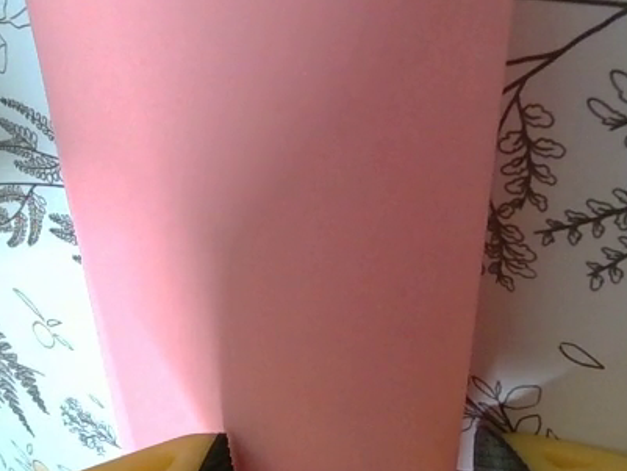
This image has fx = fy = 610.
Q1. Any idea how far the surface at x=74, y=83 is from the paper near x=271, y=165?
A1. 2 inches.

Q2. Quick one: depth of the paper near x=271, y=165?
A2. 3 inches.

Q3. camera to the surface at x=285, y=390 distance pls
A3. 4 inches.

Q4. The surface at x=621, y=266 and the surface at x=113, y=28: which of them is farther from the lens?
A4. The surface at x=113, y=28.

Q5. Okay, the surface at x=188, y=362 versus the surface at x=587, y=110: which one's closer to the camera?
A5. The surface at x=587, y=110.

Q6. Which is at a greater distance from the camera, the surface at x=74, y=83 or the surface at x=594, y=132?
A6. The surface at x=74, y=83.

